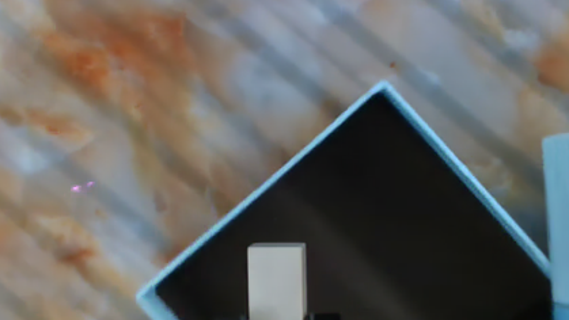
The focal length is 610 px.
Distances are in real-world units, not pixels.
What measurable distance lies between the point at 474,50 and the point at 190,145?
16.0 centimetres

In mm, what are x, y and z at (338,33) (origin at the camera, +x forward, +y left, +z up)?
(330, -29, 68)

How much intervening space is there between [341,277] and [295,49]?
4.95 inches

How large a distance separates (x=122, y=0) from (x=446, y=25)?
17.4 centimetres

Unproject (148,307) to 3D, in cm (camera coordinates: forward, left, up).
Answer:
(32.8, 7.3, -7.9)

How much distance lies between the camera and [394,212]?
0.329 metres

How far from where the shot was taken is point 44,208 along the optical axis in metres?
0.341

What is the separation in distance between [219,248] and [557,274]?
166 millimetres

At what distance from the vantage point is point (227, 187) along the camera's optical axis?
1.101 ft

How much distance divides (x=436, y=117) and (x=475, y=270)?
0.277 ft

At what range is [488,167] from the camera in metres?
0.328

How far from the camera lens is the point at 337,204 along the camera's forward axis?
33.0 cm

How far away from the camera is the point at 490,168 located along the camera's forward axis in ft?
1.076

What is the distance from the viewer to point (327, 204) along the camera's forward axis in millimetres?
330

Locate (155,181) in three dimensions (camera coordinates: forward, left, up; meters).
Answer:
(0.337, 0.071, -0.012)

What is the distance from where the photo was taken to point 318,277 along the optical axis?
33.2 cm

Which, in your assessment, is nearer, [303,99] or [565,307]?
[565,307]

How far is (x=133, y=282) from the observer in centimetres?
33.9

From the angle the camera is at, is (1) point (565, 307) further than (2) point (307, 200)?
No

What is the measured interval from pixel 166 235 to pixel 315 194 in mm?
86

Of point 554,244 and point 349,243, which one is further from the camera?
point 349,243
